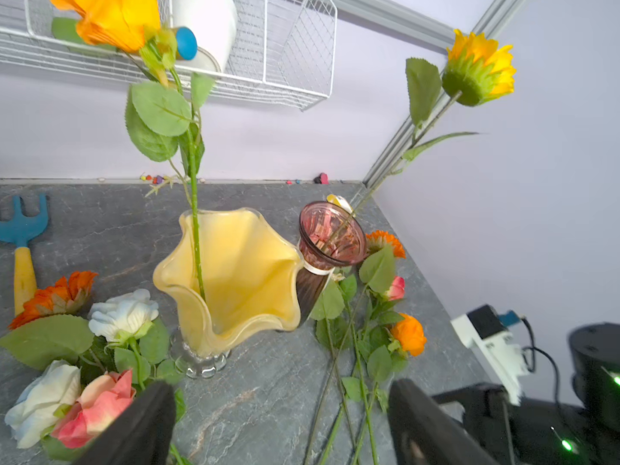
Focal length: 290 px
Prompt: The surface at x=146, y=38 to the surface at x=203, y=219, how far? Reply in plain English.
Response: Looks like 15.2 cm.

Prompt: Work out how far the surface at x=559, y=450 is from the camera's viewpoint. Reply in plain English.
Response: I'd say 27.1 cm.

Prompt: depth check: the surface at x=370, y=110 beyond the surface at x=383, y=143?
Response: no

Prompt: Is the surface at x=30, y=138 further away from the camera than the surface at x=146, y=38?
Response: yes

Prompt: Guess how far the surface at x=588, y=268 is from the lens. Reply in plain English.
Response: Maybe 56.3 cm.

Prompt: Estimate depth: the surface at x=203, y=219. Reply in plain English.
Response: The surface at x=203, y=219 sits about 29.1 cm away.

Prompt: how far is it the surface at x=383, y=143 to the surface at x=588, y=268
Reply in plain English.
Response: Roughly 49.4 cm.

